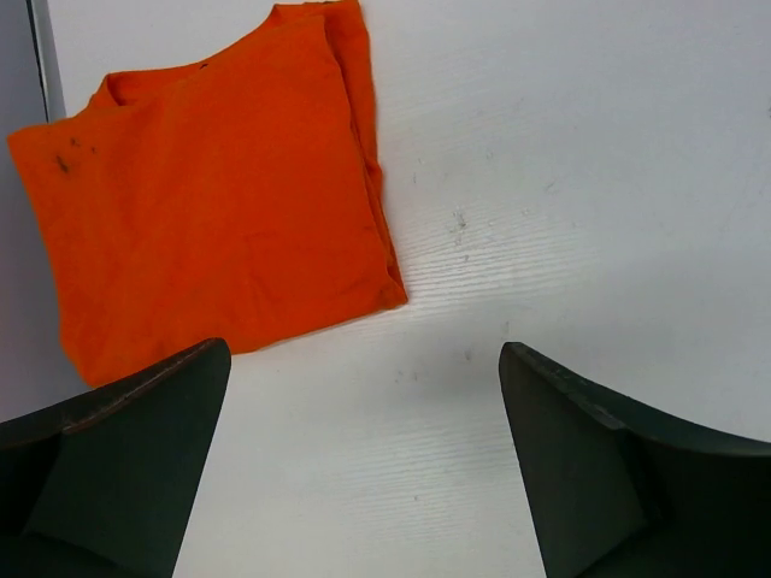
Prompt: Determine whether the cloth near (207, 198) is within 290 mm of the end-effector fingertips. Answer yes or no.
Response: Yes

